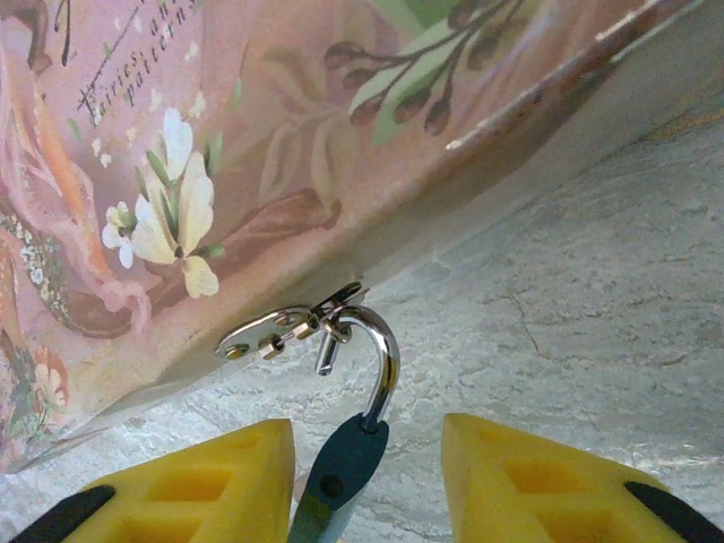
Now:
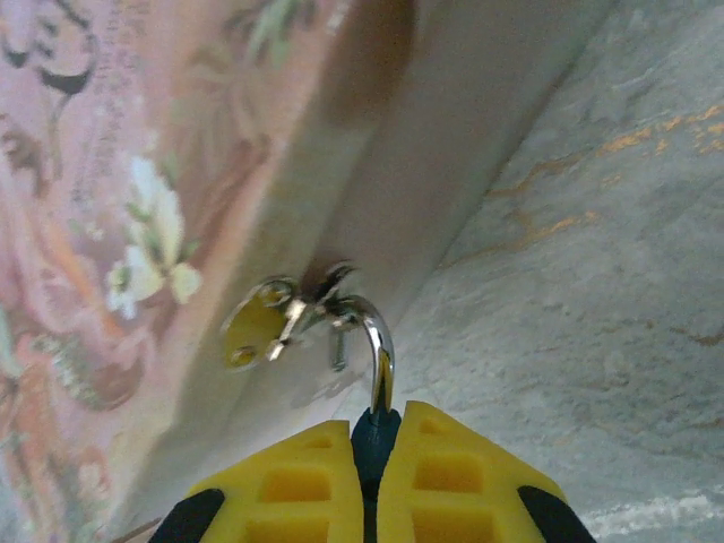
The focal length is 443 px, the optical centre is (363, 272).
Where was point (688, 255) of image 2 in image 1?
out of view
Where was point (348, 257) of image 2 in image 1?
moved
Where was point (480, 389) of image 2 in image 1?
[581, 302]
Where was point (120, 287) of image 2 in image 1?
moved
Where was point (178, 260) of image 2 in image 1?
moved
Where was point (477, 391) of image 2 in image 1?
[577, 304]
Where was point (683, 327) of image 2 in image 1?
out of view
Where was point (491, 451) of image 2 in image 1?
on the gripper
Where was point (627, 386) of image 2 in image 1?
out of view
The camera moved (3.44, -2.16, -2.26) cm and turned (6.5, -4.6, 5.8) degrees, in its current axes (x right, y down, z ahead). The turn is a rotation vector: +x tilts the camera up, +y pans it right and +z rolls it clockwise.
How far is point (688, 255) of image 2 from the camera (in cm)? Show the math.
Match in image 1: out of view, so can't triangulate
Depth ≈ 10.4 cm
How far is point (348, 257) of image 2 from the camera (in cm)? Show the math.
Match in image 1: it moved, so can't triangulate
Depth ≈ 8.8 cm
